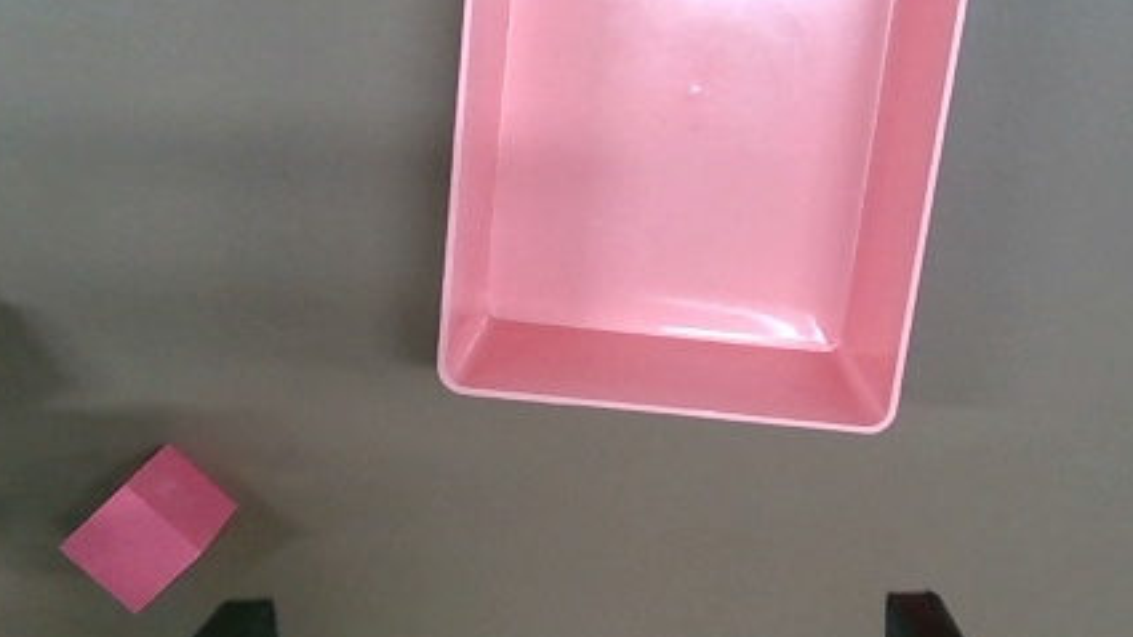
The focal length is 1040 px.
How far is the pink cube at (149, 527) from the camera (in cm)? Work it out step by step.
Actual size ≈ 6.0 cm
Opposite edges: (114, 493), (188, 566)
Apparent size = √((188 − 114)² + (566 − 493)²) = 104 px
Distance from the camera = focal length × actual size ÷ apparent size = 1040 × 6.0 ÷ 104 = 60.0 cm
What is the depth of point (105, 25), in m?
0.59
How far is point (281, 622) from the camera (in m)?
0.68
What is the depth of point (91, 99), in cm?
60.0
